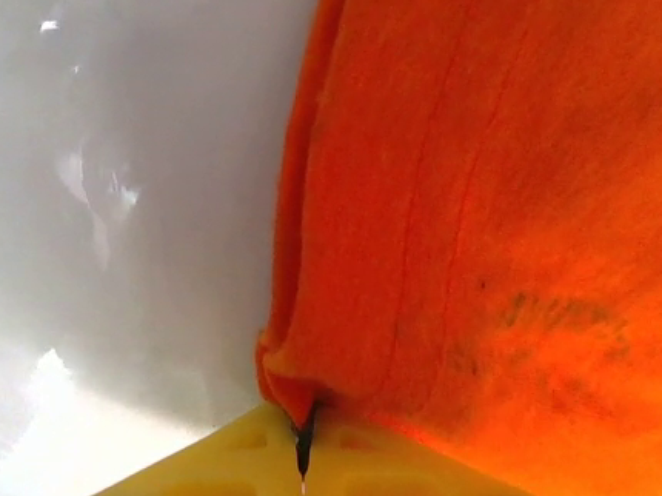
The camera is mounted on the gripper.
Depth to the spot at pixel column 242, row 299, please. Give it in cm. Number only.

8.4

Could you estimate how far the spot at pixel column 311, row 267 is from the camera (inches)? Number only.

3.0

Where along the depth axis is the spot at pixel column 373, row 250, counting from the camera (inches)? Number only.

3.0

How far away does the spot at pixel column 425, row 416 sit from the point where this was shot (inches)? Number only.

3.6

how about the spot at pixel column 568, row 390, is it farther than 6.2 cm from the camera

yes

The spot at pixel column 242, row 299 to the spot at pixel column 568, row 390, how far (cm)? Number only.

4.8

